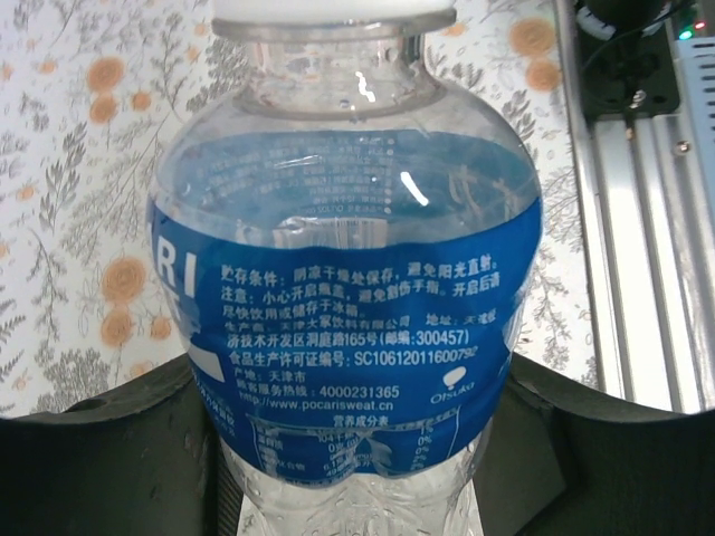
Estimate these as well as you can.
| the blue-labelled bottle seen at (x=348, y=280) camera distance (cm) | 5.4 |
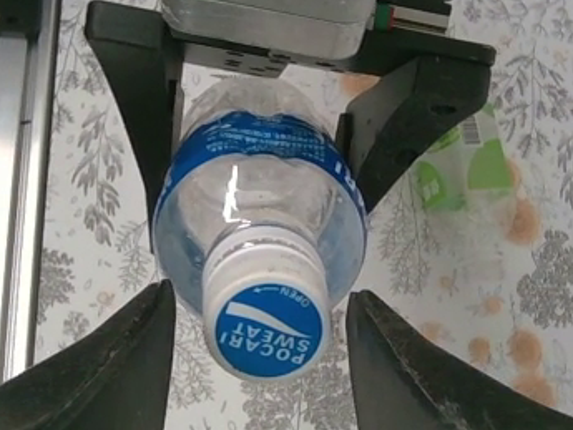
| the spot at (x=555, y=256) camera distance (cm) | 55.2 |
